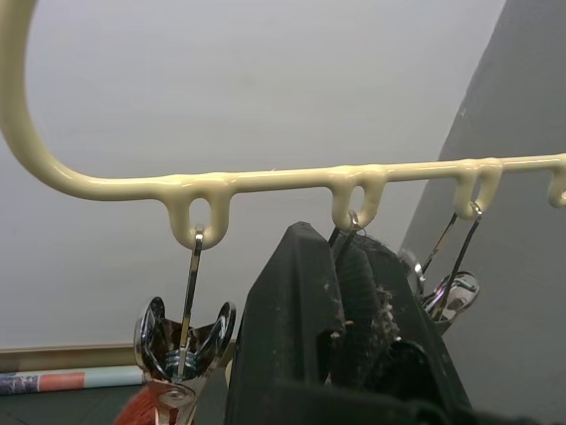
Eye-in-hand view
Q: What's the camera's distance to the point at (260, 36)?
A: Looks like 683 millimeters.
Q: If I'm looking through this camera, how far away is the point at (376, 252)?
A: It's roughly 82 millimeters from the lens.
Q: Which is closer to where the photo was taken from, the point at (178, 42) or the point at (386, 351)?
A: The point at (386, 351), it seems.
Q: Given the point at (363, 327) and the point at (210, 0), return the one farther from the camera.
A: That would be the point at (210, 0).
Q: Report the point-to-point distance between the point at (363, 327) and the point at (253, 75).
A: Looks like 703 millimeters.
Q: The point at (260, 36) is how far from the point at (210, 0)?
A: Approximately 98 millimeters.
